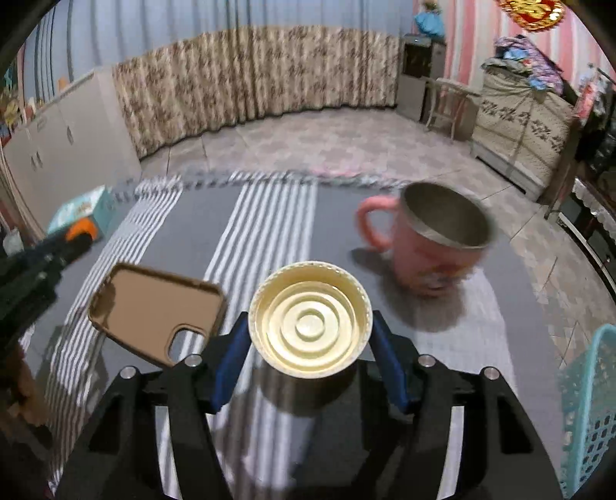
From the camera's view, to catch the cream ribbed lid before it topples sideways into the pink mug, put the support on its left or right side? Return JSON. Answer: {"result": "right"}
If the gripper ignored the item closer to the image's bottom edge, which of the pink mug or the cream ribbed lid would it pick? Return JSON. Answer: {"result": "the pink mug"}
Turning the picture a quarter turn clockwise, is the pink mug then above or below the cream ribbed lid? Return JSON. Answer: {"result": "below"}
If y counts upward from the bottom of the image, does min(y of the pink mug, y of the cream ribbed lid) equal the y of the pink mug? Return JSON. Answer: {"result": "no"}
